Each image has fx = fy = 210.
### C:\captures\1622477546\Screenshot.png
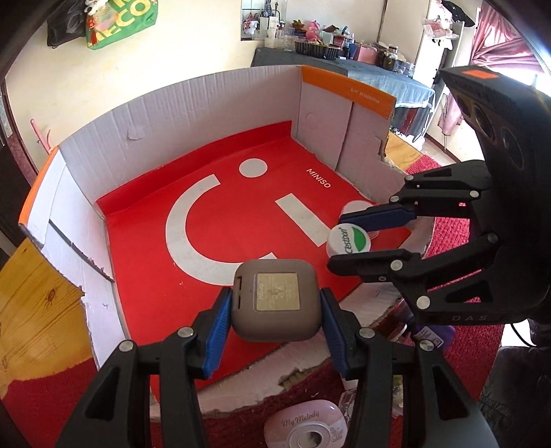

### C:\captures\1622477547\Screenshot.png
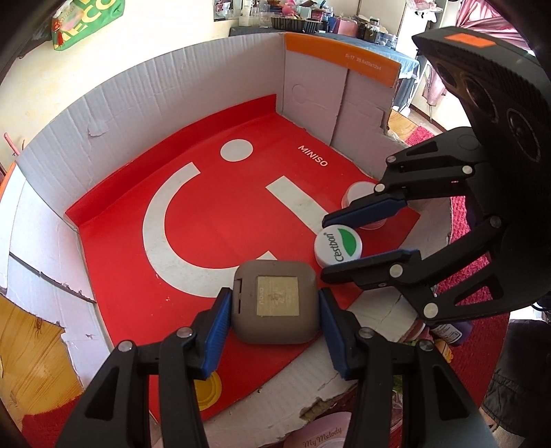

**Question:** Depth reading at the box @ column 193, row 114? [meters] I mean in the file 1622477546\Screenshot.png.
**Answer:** The distance between the lens and the box @ column 193, row 114 is 0.172 m.

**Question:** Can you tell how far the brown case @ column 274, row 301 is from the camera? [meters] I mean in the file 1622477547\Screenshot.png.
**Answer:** Measured from the camera, the brown case @ column 274, row 301 is 0.104 m away.

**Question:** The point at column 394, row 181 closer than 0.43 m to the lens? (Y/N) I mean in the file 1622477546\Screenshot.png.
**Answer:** Y

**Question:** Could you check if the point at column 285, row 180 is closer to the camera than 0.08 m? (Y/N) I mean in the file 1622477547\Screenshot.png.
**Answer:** N

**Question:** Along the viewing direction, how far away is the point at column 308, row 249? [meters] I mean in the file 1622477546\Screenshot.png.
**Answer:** The range from the camera to the point at column 308, row 249 is 0.170 m.

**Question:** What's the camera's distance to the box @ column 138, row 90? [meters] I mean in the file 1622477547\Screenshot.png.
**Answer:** The photo places the box @ column 138, row 90 at a depth of 0.109 m.

